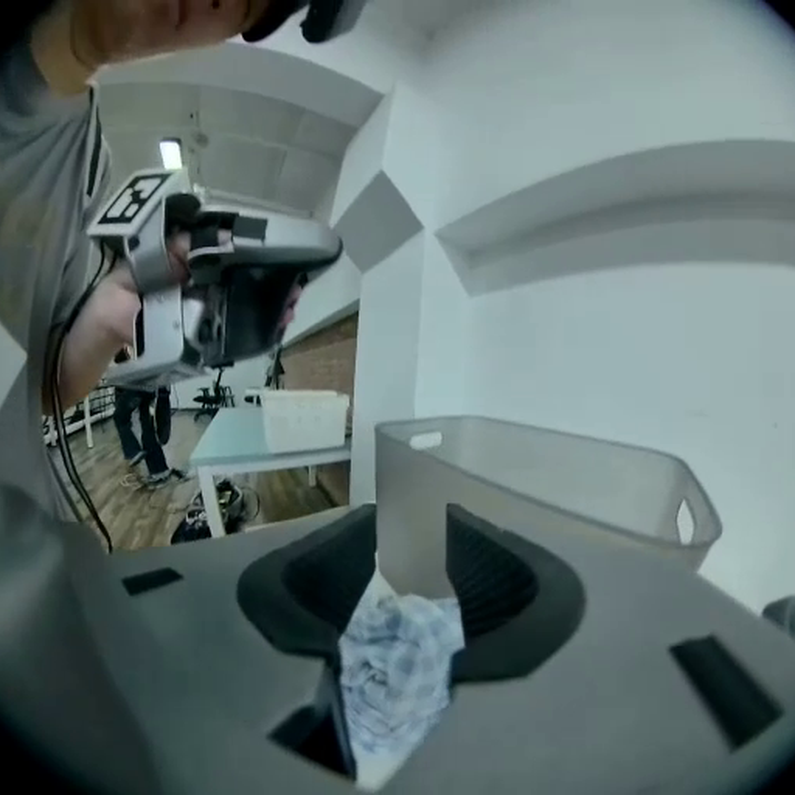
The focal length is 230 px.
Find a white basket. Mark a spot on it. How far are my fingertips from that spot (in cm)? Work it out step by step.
Where the fingertips would meet: at (398, 504), depth ≈ 10.7 cm
White basket: at (298, 418), depth ≈ 82.9 cm
Ahead = object depth - fingertip depth = 82.9 - 10.7 = 72.2 cm
Right of the fingertips ≈ -42.0 cm
Down from the fingertips ≈ 4.0 cm
Total distance = √(ahead² + right² + down²) = √(72.2² + (-42.0)² + 4.0²) = 83.6 cm
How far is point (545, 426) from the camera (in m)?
0.508
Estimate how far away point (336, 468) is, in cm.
157.6
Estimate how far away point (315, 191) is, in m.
1.952
